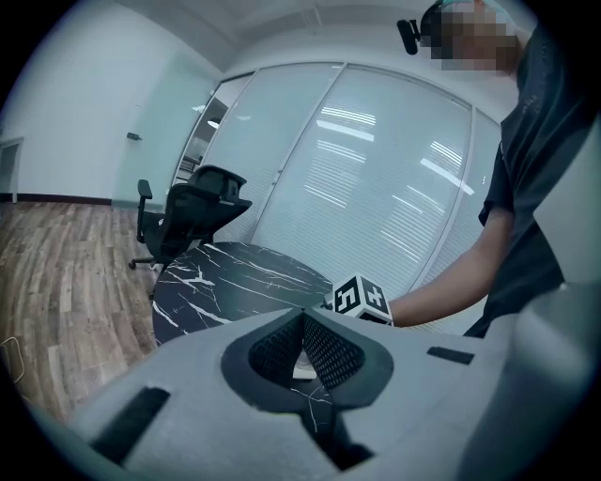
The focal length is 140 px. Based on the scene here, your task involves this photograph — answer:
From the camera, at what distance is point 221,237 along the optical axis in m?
1.177

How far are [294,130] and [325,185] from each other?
0.523 m

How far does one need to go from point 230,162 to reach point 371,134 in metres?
1.164

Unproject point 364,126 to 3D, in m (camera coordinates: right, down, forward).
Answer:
(0.416, -0.731, 0.723)

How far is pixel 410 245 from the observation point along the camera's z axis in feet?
2.184

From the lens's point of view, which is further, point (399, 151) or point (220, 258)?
point (399, 151)

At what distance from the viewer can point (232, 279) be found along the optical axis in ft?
1.407

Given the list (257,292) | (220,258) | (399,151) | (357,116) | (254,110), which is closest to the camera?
(257,292)

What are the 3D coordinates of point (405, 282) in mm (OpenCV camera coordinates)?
(592, 242, 676)

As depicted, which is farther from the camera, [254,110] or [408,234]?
[254,110]

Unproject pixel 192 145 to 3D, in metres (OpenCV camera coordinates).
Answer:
(-1.801, -1.577, 1.756)

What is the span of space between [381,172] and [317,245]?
0.580 m

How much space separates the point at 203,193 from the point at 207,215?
190 millimetres

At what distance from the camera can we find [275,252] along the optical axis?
32.06 inches

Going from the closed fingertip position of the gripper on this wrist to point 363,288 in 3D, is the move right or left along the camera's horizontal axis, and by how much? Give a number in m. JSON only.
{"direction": "right", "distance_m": 0.081}

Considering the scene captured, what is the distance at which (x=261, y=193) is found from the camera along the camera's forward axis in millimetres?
1004

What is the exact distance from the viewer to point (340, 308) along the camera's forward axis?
0.189 meters

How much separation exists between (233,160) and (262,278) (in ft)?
3.792

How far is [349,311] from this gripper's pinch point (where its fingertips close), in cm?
9.3

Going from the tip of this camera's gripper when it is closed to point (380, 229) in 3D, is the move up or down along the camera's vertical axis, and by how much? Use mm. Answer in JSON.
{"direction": "up", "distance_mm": 109}

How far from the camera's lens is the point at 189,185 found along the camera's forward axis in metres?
0.498

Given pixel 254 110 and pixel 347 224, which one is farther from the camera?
pixel 254 110

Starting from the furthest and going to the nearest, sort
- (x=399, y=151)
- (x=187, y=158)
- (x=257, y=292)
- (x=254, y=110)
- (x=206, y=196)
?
1. (x=187, y=158)
2. (x=254, y=110)
3. (x=399, y=151)
4. (x=206, y=196)
5. (x=257, y=292)

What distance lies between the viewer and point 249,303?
0.373 m

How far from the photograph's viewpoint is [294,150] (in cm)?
90.2

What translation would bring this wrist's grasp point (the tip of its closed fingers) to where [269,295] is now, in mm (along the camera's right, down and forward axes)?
(-113, 134, 341)

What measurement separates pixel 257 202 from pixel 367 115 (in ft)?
3.258
